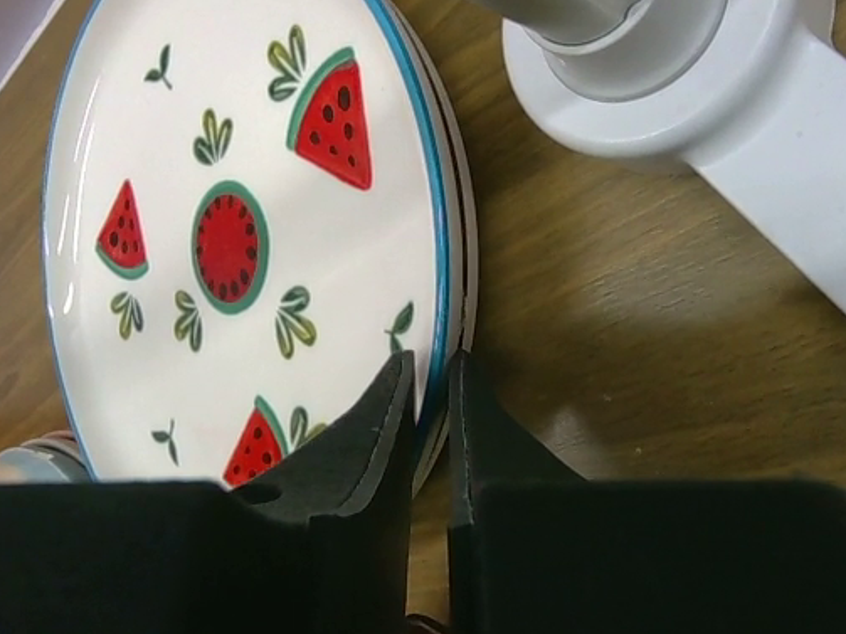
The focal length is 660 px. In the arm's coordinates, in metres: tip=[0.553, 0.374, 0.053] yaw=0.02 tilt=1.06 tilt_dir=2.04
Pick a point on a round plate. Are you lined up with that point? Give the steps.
Round plate: at (248, 224)
Spot straight below the gripper: (433, 369)
Error right in the picture ≈ -0.081 m
Error up in the picture ≈ 0.041 m
Picture right, in the arm's axes = (cos(yaw), sin(yaw)) = (cos(0.02), sin(0.02)) = (1.000, 0.020)
Picture up, in the arm's axes = (-sin(yaw), cos(yaw)) = (-0.020, 1.000)
Move = error right × picture right + error up × picture up = -0.081 × (1.000, 0.020) + 0.041 × (-0.020, 1.000) = (-0.082, 0.039) m
Goal = tip + move = (0.553, 0.374) + (-0.082, 0.039) = (0.471, 0.413) m
Distance to move = √((-0.082)² + 0.039²) = 0.091 m
Lined up (within 0.02 m)? 0.091 ≥ 0.02, so no
